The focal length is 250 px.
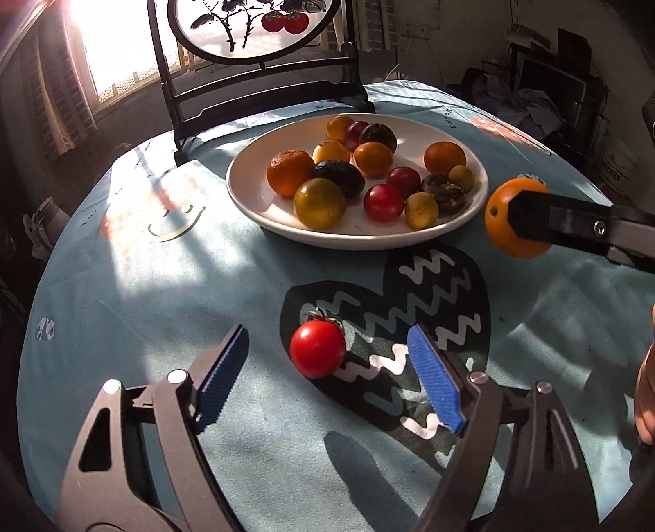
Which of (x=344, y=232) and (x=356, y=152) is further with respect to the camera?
(x=356, y=152)

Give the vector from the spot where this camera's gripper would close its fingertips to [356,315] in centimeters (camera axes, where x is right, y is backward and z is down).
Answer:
(1.8, -2.6, 0.1)

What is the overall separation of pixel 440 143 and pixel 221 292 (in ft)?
0.80

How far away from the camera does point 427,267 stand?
0.17m

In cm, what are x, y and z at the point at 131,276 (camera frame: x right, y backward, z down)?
(-18.5, -18.4, 1.6)

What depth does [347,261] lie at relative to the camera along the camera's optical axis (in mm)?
182

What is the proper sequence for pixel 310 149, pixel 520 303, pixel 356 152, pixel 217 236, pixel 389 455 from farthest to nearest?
pixel 310 149, pixel 356 152, pixel 217 236, pixel 520 303, pixel 389 455

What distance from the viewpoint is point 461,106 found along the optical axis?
1.354 ft

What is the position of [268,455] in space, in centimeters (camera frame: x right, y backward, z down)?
(-3.2, -10.1, 10.4)

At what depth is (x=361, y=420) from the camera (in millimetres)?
114

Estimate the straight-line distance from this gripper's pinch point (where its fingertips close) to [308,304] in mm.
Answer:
35

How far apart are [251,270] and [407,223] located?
0.13 meters

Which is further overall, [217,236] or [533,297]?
[217,236]

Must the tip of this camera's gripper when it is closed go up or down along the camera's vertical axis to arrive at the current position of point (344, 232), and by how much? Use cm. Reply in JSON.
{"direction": "up", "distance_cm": 5.6}

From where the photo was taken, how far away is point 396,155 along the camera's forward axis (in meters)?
0.28

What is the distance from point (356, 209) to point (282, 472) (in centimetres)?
19.8

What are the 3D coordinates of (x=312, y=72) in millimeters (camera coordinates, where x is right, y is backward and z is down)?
(-64, -844, -786)

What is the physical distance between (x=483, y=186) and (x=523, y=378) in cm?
15.8

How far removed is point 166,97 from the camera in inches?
11.46

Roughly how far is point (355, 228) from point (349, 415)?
0.14 meters

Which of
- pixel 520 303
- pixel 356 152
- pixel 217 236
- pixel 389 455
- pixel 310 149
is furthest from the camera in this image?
pixel 310 149

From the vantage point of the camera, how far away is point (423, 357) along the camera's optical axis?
0.09 meters

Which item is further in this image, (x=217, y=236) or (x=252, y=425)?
(x=217, y=236)

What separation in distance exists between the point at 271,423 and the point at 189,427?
81mm

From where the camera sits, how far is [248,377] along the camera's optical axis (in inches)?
5.18

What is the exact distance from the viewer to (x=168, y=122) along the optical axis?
768 mm

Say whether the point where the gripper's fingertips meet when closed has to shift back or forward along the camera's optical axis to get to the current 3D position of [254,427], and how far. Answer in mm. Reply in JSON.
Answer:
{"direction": "back", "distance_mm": 19}
